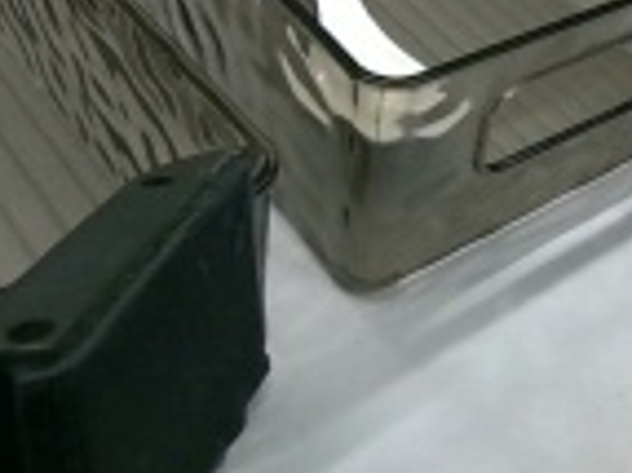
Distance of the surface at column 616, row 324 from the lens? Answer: about 258 mm
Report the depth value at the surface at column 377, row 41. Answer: about 315 mm
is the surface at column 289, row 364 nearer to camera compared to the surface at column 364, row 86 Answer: no
